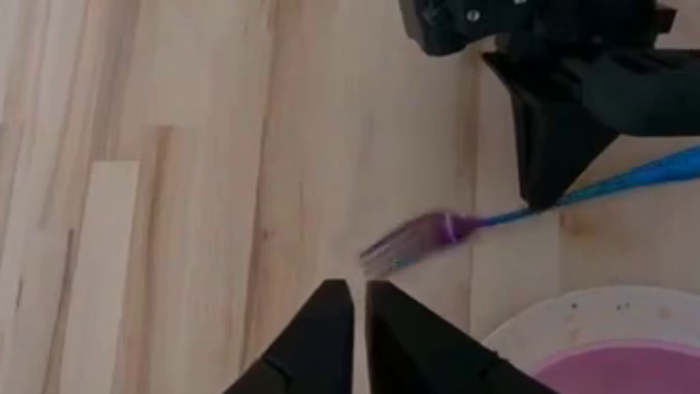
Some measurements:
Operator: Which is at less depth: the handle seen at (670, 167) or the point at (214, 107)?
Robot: From the camera's viewpoint, the closer of the handle seen at (670, 167) and the point at (214, 107) is the handle seen at (670, 167).
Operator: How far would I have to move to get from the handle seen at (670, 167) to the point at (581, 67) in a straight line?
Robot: A straight line from the handle seen at (670, 167) to the point at (581, 67) would be 12.8 centimeters long.
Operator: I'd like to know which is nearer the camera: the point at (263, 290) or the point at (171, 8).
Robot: Checking the point at (263, 290) against the point at (171, 8), the one with less depth is the point at (263, 290).
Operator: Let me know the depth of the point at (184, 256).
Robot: From the lens, the point at (184, 256) is about 40.6 centimeters away.
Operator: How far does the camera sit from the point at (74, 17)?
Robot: The point at (74, 17) appears at a camera distance of 47.1 centimeters.
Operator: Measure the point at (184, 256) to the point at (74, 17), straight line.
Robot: The Euclidean distance from the point at (184, 256) to the point at (74, 17) measures 22.1 centimeters.
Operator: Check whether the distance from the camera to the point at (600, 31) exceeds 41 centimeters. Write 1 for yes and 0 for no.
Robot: 0
